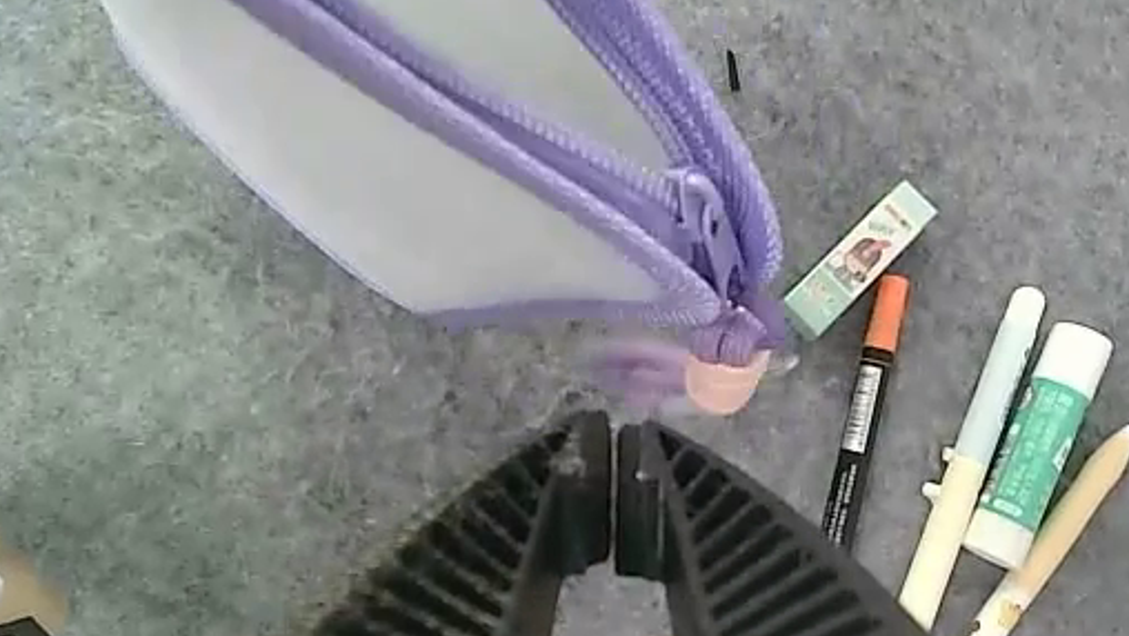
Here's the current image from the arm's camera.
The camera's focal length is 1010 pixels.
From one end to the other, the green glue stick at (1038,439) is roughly 8.3 cm.
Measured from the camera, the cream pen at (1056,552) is 32.6 cm away.
